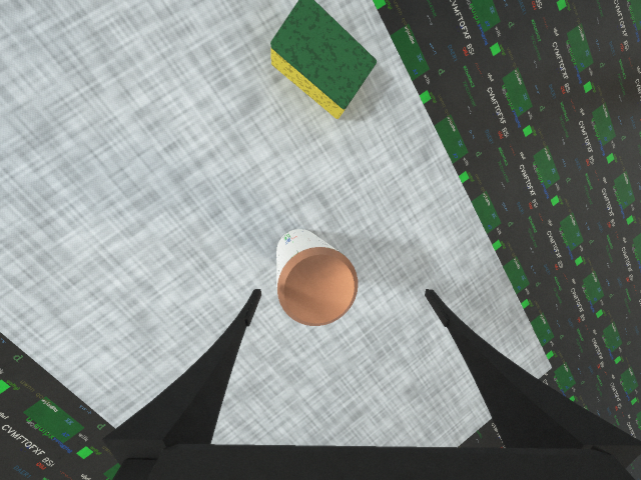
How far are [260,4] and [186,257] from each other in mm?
272

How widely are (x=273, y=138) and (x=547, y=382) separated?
6.010 ft

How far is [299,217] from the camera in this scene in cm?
27.1

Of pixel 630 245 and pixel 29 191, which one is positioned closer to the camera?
pixel 29 191

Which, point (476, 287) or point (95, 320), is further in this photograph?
point (476, 287)

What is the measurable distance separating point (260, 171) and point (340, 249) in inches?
5.07

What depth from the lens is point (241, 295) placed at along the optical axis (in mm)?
270

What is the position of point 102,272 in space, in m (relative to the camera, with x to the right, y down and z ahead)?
(-0.226, 0.034, 0.240)

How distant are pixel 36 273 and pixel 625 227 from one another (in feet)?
6.865

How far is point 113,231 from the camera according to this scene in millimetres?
237

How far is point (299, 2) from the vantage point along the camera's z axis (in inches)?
8.30

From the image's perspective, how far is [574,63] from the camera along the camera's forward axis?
100.6 centimetres

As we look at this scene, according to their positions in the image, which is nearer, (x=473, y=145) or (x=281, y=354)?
(x=281, y=354)

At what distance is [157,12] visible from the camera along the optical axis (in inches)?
8.63

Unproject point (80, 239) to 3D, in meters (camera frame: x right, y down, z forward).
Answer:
(-0.241, -0.001, 0.233)

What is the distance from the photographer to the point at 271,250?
10.62 inches

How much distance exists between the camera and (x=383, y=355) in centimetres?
31.8
